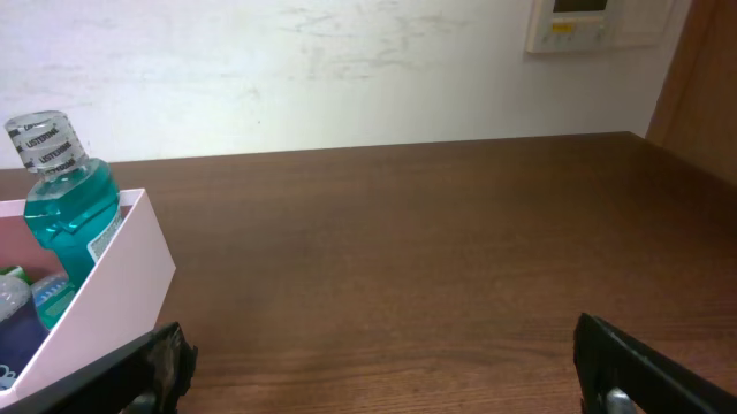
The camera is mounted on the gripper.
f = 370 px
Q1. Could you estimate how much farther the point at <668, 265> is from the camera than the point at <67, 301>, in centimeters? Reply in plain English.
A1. Estimated 4.8 cm.

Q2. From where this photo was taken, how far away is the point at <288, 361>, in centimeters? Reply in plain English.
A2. It's about 28.0 cm away.

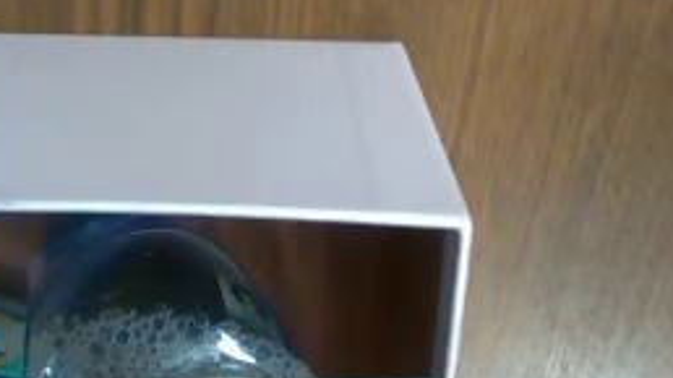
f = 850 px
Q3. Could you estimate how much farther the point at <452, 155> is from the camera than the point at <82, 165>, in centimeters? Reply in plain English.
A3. Estimated 9.0 cm.

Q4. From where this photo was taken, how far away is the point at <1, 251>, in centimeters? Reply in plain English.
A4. It's about 23.5 cm away.

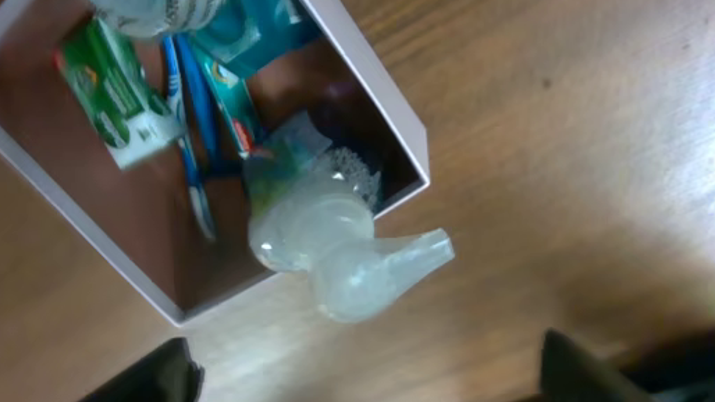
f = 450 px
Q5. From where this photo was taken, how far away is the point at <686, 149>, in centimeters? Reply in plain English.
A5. It's about 29.7 cm away.

